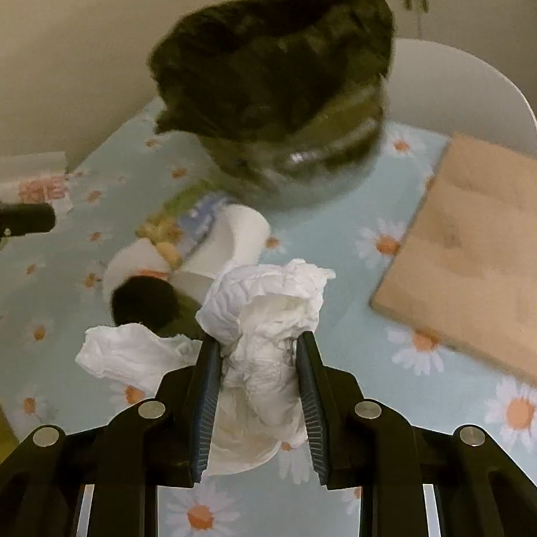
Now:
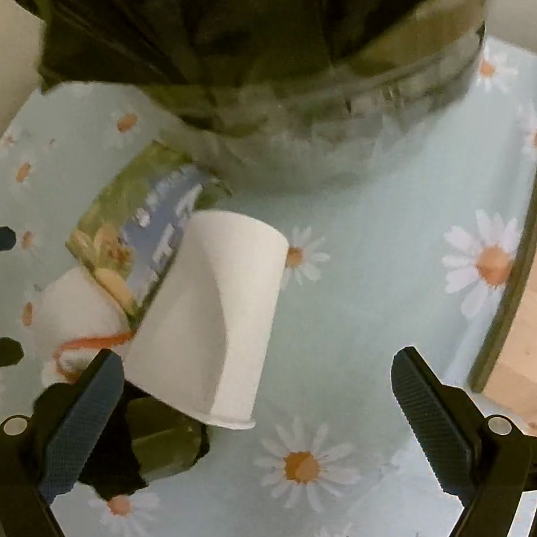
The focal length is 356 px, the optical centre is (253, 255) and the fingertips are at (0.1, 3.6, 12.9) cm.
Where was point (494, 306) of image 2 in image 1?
[385, 264]
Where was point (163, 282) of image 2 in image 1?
[199, 246]
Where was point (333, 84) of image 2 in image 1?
[291, 144]
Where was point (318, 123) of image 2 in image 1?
[286, 164]
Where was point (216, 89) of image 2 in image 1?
[244, 143]
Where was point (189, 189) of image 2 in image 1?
[222, 198]
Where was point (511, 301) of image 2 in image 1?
[394, 259]
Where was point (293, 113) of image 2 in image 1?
[274, 159]
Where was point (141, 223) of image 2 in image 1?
[191, 216]
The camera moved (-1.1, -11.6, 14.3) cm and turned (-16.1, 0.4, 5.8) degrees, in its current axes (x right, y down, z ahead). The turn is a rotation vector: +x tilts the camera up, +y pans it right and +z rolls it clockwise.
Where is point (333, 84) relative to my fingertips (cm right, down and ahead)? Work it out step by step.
Match in image 1: (291, 144)
Lens distortion: large, but it has little effect on this depth
Corrected for the turn = (291, 144) rotated by (16.1, -0.4, -5.8) degrees = (275, 17)
Disparity in y = 17 - 84 = -67 px
Pixels from centre = 17 - 255 = -238 px
Depth = (focal length · move down - pixels from centre · move ahead) / disparity = (356 · (-11.6) - (-238) · 14.3) / (-67) = (-4129.6 - (-3403.4)) / (-67) = -726.2 / (-67) = 10.8 cm
Right of the camera ≈ 2.7 cm
Down from the camera ≈ -5.7 cm
From the fingertips = (right, down, depth) - fingertips = (2.7, -5.7, 10.8) - (0.1, 3.6, 12.9) = (2.6, -9.3, -2.1) cm
Between the fingers? no
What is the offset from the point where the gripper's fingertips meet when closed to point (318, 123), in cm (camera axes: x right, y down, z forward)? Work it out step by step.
Match in image 1: (286, 164)
Lens distortion: small
Corrected for the turn = (286, 164) rotated by (16.1, -0.4, -5.8) degrees = (271, 43)
Disparity in y = 43 - 123 = -80 px
Pixels from centre = 43 - 255 = -212 px
Depth = (focal length · move down - pixels from centre · move ahead) / disparity = (356 · (-11.6) - (-212) · 14.3) / (-80) = (-4129.6 - (-3031.6)) / (-80) = -1098 / (-80) = 13.7 cm
Right of the camera ≈ 2.7 cm
Down from the camera ≈ -5.5 cm
From the fingertips = (right, down, depth) - fingertips = (2.7, -5.5, 13.7) - (0.1, 3.6, 12.9) = (2.6, -9.1, 0.8) cm
Between the fingers? no
